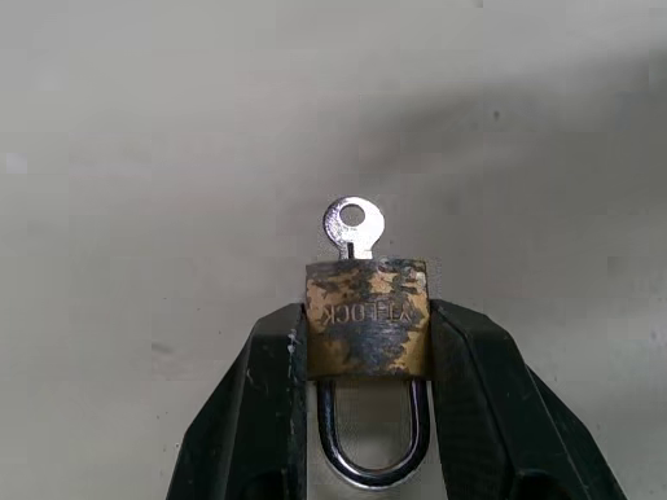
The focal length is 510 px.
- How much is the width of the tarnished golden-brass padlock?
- 2.2 cm
